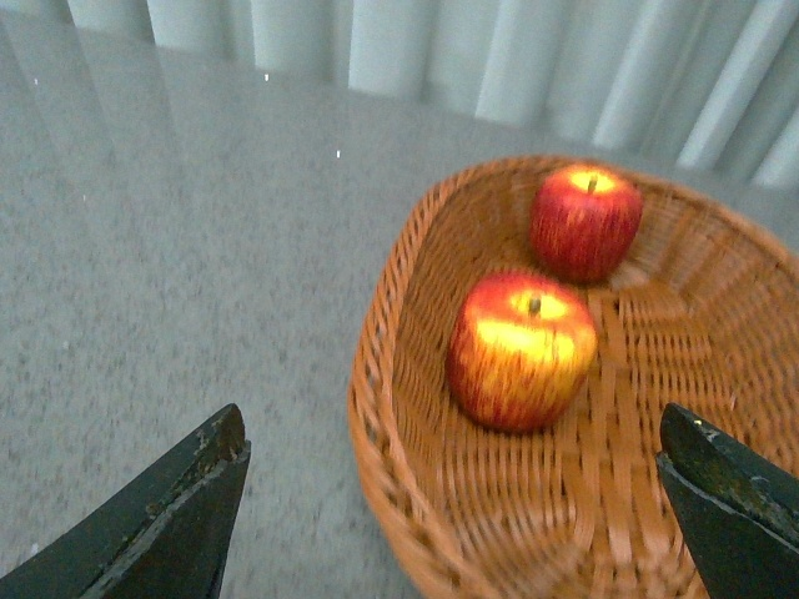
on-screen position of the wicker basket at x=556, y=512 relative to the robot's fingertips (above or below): Below.
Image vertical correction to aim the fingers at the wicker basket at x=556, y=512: Down.
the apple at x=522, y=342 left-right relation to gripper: Right.
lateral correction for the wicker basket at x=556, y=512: 2.4 in right.
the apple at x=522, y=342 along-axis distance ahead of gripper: 4.0 in.
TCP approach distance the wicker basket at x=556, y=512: 2.6 in.
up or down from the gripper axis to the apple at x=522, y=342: Down.
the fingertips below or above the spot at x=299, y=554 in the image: Above.
